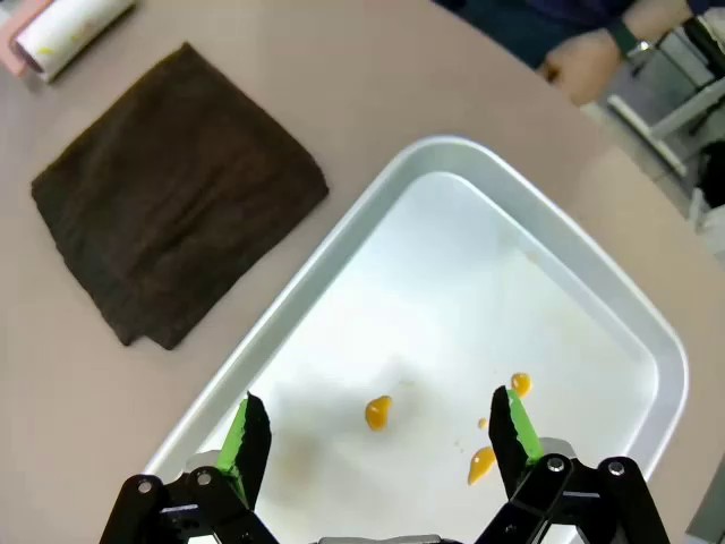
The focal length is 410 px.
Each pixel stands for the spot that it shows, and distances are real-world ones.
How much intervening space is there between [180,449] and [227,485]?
146 mm

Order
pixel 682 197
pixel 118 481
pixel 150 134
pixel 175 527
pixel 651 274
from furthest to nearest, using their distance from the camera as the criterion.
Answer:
pixel 682 197
pixel 651 274
pixel 150 134
pixel 118 481
pixel 175 527

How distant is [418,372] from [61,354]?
0.237 meters

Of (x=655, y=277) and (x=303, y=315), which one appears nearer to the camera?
(x=303, y=315)

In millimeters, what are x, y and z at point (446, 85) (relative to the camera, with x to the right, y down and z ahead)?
(66, -153, 293)

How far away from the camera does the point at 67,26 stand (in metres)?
0.228

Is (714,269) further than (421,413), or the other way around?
(714,269)

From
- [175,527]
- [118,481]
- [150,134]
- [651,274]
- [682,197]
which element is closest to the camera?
[175,527]

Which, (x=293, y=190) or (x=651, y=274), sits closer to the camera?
(x=293, y=190)

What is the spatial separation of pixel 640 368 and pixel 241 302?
0.303 m

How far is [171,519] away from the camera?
0.261ft

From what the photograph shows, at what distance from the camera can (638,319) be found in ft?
0.892

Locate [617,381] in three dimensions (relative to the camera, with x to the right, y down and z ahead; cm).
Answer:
(19.6, 7.6, 27.0)

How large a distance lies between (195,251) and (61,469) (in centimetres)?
18.2

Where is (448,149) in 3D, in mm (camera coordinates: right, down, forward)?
(56, -87, 258)

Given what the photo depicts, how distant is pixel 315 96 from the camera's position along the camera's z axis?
276 mm

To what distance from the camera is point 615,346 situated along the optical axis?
27.4cm

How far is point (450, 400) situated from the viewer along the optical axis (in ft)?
0.825

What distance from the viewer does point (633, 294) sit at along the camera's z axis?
10.43 inches

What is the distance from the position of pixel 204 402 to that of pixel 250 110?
0.622 ft

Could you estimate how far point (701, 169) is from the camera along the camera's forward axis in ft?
4.006

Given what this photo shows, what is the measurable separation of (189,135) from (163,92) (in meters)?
0.048

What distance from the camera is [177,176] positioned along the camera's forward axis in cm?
24.4
